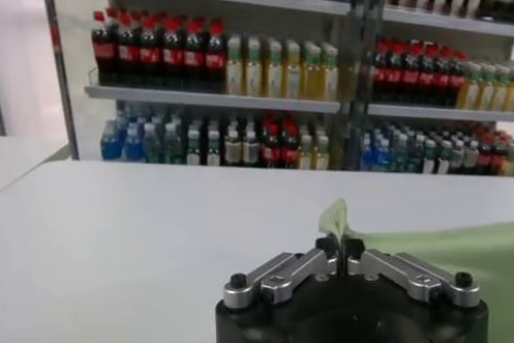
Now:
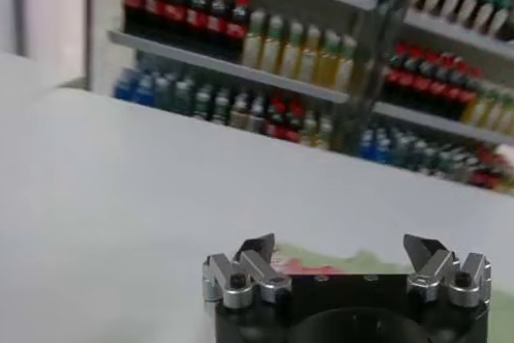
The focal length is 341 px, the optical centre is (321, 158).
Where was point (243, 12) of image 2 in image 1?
[218, 41]
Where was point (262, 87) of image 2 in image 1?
[251, 112]
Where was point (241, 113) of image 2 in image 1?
[235, 143]
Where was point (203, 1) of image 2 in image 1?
[176, 38]
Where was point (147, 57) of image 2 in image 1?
[130, 105]
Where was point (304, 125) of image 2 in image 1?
[301, 142]
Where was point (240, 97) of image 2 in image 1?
[231, 127]
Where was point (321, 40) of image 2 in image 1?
[301, 54]
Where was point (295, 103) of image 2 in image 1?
[287, 121]
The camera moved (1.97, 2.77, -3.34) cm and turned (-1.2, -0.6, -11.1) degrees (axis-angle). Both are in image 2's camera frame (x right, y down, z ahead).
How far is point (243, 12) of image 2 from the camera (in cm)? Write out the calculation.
Same point in image 1: (218, 41)
Lens distortion: small
Without the rotation = (218, 41) rotated by (1.2, 0.6, 11.1) degrees = (246, 16)
Disparity in y = 16 − 12 = 4 px, too small to triangulate
Depth ≈ 120.7 cm
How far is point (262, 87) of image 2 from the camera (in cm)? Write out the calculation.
Same point in image 1: (251, 112)
Lens distortion: small
Without the rotation = (251, 112) rotated by (1.2, 0.6, 11.1) degrees = (265, 93)
Disparity in y = 93 − 87 = 6 px, too small to triangulate
Depth ≈ 149.8 cm
